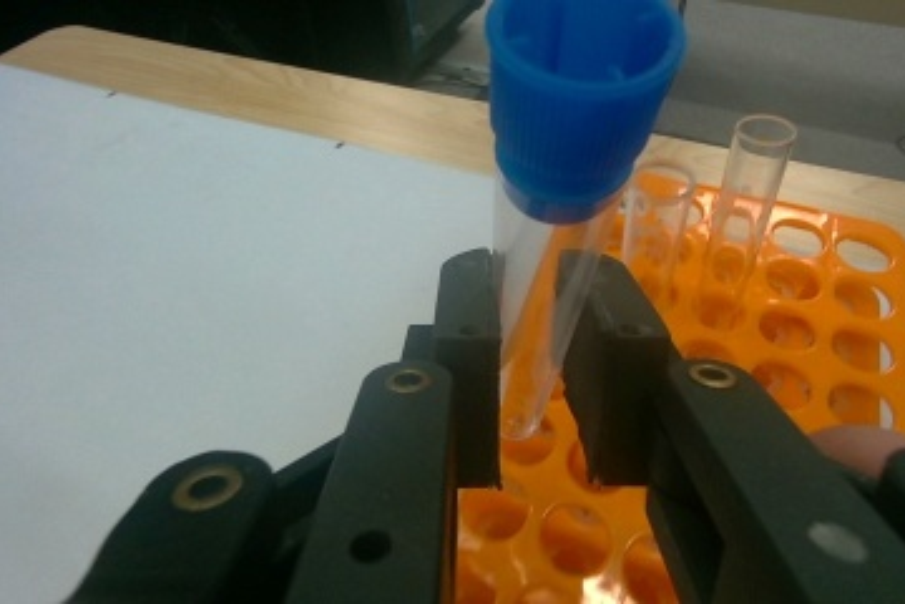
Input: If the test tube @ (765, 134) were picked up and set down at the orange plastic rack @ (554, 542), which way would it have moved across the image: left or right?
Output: left
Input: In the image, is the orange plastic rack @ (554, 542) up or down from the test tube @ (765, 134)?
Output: down
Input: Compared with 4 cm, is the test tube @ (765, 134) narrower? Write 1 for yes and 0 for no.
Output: 1
